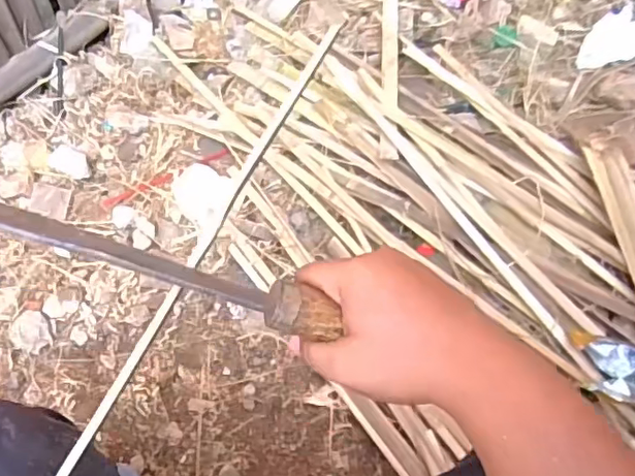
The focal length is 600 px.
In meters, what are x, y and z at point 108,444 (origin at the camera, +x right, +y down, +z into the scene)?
(-0.269, 0.266, 0.726)

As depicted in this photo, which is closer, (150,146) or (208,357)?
(208,357)

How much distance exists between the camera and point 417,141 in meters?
0.917

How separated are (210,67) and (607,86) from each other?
64.2 cm

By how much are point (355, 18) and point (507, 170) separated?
411 millimetres

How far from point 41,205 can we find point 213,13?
50.1 cm

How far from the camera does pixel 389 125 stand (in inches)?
35.50

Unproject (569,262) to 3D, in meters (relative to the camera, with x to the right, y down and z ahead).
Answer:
(0.334, 0.035, 0.864)

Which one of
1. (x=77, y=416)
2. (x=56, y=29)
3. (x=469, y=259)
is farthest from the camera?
(x=56, y=29)

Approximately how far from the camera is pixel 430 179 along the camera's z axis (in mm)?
874

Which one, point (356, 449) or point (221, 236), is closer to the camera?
point (356, 449)

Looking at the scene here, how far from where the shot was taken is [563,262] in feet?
2.849

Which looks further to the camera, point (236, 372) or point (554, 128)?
point (554, 128)

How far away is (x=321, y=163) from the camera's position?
897mm

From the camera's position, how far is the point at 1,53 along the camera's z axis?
88.6 cm

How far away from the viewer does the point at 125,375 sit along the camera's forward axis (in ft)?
1.088

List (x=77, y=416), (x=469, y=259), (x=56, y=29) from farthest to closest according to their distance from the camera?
(x=56, y=29) > (x=469, y=259) > (x=77, y=416)

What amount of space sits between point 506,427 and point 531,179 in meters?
0.647

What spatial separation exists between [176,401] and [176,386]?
0.062 feet

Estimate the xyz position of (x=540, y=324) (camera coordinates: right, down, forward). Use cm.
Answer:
(28.2, 11.4, 81.5)

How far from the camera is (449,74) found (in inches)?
39.87

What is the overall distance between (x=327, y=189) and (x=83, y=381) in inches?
17.07

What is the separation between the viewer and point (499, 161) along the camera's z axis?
919 mm
